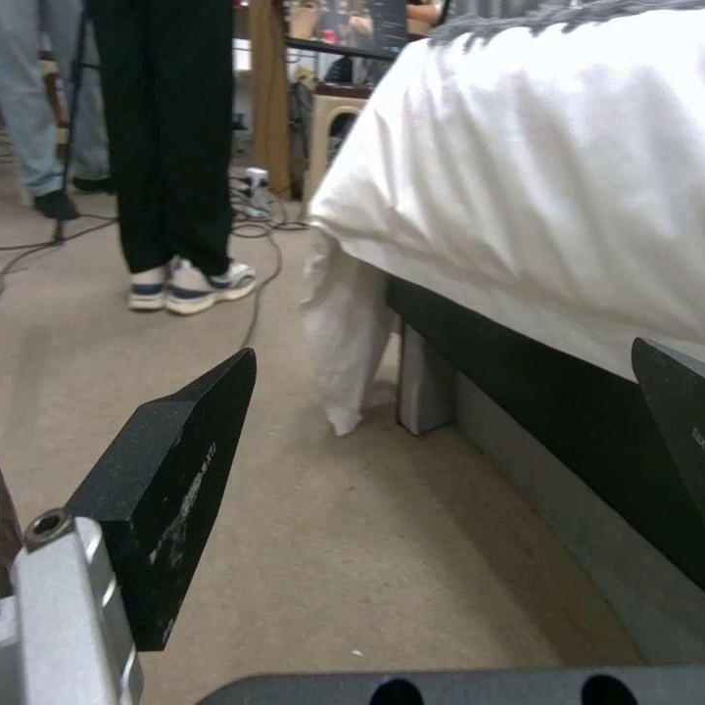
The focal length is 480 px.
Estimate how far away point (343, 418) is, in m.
0.89
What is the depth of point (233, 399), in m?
0.12
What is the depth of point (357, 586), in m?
0.64
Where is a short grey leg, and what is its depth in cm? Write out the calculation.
Position in the image: (424, 383)
Endpoints: (398, 379), (454, 379)
Span in pixels = 454 - 398 = 56 px
True span ≈ 10.8 cm
Distance from the camera = focal length * true span / span in pixels = 480 * 10.8 / 56 = 92.6 cm
